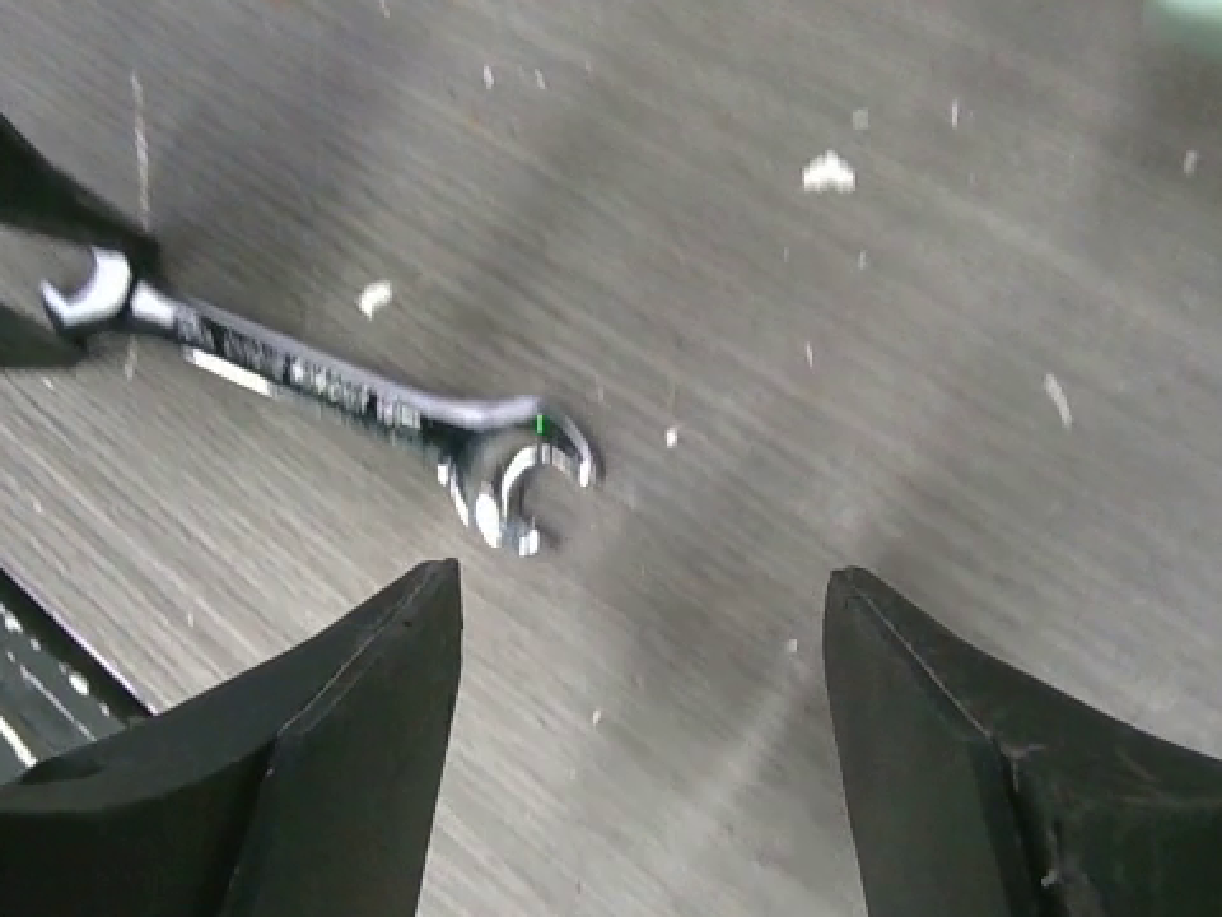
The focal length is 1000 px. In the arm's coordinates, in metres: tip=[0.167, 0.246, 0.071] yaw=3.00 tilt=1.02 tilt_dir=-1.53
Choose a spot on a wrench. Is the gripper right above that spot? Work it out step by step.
Wrench: at (490, 444)
Going straight down, the gripper lands at: (723, 588)
Gap right in the picture ≈ -0.052 m
Gap up in the picture ≈ 0.032 m
Picture right, in the arm's axes = (cos(yaw), sin(yaw)) = (cos(3.00), sin(3.00)) = (-0.990, 0.141)
Picture up, in the arm's axes = (-sin(yaw), cos(yaw)) = (-0.141, -0.990)
Move = gap right × picture right + gap up × picture up = -0.052 × (-0.990, 0.141) + 0.032 × (-0.141, -0.990) = (0.047, -0.039) m
Goal = tip + move = (0.167, 0.246) + (0.047, -0.039) = (0.214, 0.207) m
Distance to move = √(0.047² + (-0.039)²) = 0.061 m
Lined up (within 0.02 m)? 0.061 ≥ 0.02, so no
